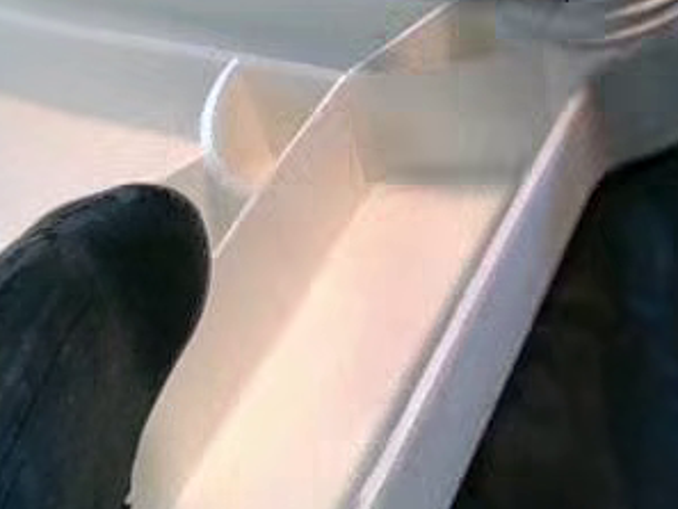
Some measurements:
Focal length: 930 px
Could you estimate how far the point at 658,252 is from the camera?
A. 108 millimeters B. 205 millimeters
B. 205 millimeters

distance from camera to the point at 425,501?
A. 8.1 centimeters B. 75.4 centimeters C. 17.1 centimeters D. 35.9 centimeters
C. 17.1 centimeters

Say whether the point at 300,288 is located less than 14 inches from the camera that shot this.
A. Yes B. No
A. Yes

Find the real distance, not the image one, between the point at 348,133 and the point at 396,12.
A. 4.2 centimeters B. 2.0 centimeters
A. 4.2 centimeters

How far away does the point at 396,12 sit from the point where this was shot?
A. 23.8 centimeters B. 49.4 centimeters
A. 23.8 centimeters

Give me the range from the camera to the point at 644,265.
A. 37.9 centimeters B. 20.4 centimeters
B. 20.4 centimeters

